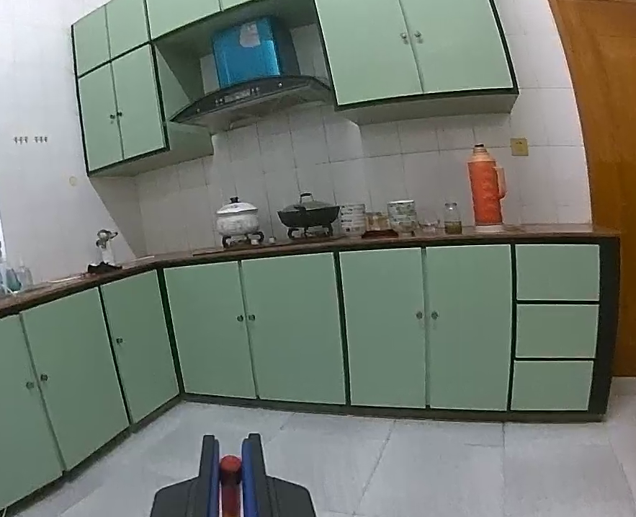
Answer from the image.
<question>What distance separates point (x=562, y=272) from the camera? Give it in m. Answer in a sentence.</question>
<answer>The camera is 1.55 m from point (x=562, y=272).</answer>
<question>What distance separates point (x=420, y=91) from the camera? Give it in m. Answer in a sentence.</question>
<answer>The camera is 1.73 m from point (x=420, y=91).</answer>
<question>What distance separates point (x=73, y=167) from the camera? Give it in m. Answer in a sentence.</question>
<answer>The camera is 2.28 m from point (x=73, y=167).</answer>
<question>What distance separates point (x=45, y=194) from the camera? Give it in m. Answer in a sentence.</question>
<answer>The camera is 2.08 m from point (x=45, y=194).</answer>
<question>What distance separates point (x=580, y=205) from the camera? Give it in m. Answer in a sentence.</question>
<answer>The camera is 1.96 m from point (x=580, y=205).</answer>
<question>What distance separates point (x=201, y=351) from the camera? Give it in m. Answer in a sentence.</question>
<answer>The camera is 2.17 m from point (x=201, y=351).</answer>
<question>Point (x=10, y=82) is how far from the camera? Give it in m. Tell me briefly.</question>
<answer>Roughly 1.87 m.</answer>
